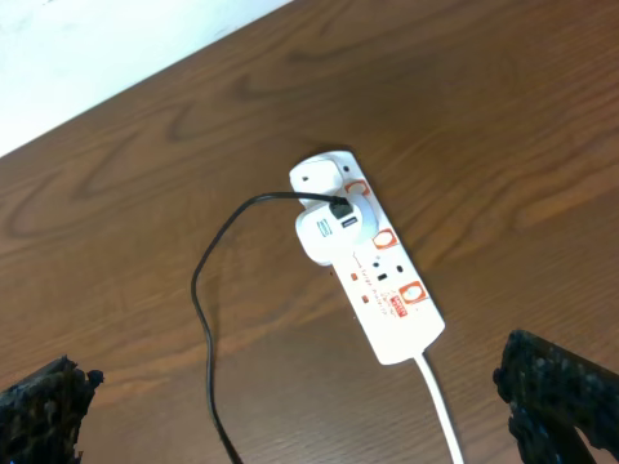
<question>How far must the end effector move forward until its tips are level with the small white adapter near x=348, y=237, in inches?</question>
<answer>Still 10.1 inches.</answer>
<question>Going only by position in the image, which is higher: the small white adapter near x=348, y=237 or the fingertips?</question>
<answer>The small white adapter near x=348, y=237 is higher in the image.</answer>
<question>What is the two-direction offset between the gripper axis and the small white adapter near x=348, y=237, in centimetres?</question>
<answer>You'd move 6.2 centimetres to the right and 8.6 centimetres down.</answer>
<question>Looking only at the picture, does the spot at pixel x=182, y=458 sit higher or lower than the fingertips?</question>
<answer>In the picture, the spot at pixel x=182, y=458 appears lower than the fingertips.</answer>
